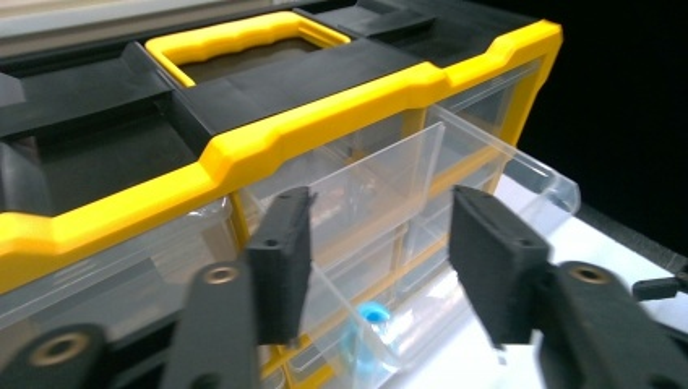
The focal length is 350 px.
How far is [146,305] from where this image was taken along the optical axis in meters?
0.164

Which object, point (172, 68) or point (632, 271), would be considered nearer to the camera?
point (172, 68)

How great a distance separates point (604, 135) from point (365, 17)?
1076 mm

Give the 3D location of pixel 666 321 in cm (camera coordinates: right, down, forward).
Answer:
(38.3, 15.1, 41.7)

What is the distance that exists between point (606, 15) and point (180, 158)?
112.0cm

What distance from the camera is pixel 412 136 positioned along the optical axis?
0.608 ft

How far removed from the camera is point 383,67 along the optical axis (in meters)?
0.190

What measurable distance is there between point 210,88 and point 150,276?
0.092m

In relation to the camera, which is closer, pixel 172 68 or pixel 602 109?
pixel 172 68

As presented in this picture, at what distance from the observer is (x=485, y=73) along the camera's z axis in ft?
0.705

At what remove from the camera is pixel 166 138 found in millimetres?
151

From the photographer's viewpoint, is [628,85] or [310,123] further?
[628,85]

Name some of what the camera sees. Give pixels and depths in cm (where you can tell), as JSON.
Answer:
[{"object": "yellow-and-black organizer", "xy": [325, 104], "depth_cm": 15.9}, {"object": "clear drawer", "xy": [427, 201]}]

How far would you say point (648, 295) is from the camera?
1.182ft

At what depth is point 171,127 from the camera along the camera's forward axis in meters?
0.158

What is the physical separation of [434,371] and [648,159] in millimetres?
1006

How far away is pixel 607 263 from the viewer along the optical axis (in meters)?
0.476

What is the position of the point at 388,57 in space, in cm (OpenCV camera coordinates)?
(2.5, -7.8, 19.9)
